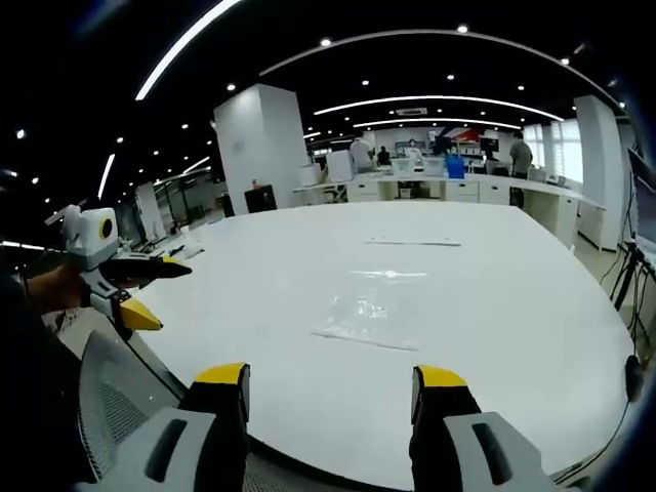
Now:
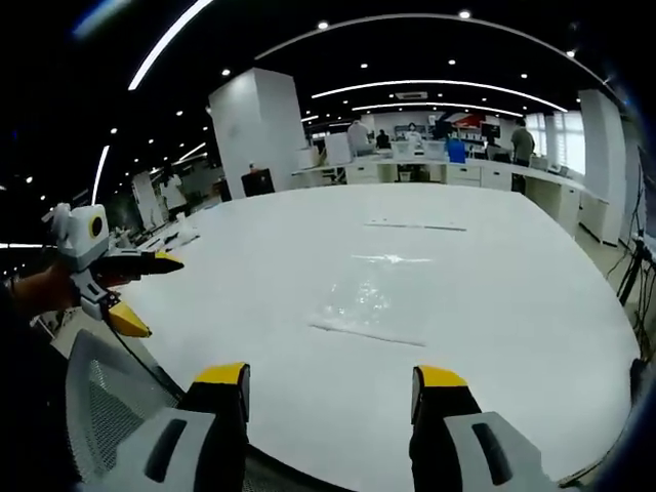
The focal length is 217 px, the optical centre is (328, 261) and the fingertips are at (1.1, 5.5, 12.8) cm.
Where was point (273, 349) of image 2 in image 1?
[275, 353]
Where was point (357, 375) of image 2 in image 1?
[357, 377]
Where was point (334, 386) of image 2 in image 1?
[335, 387]
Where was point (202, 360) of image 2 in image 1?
[208, 361]
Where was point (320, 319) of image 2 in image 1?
[321, 327]
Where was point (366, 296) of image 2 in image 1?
[365, 307]
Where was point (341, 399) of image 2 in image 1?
[342, 398]
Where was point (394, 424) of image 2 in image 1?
[392, 422]
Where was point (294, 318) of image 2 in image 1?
[297, 326]
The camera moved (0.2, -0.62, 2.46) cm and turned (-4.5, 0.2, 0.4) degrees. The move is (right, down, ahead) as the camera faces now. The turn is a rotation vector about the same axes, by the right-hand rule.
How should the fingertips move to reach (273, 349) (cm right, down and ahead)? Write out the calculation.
In image 1: (275, 353)
Lens distortion: too large to triangulate
Depth: about 28.1 cm
Right of the camera: about -7.9 cm
Down from the camera: about 12.4 cm
From the fingertips = (right, down, depth) - fingertips = (-7.9, 12.4, 28.1) - (1.1, 5.5, 12.8) = (-9.0, 6.9, 15.3) cm
Between the fingers? no
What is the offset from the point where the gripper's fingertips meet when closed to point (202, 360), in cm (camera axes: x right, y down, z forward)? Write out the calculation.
In image 1: (208, 361)
Lens distortion: too large to triangulate
Depth: about 26.8 cm
Right of the camera: about -19.5 cm
Down from the camera: about 15.3 cm
From the fingertips = (right, down, depth) - fingertips = (-19.5, 15.3, 26.8) - (1.1, 5.5, 12.8) = (-20.6, 9.8, 14.0) cm
Between the fingers? no
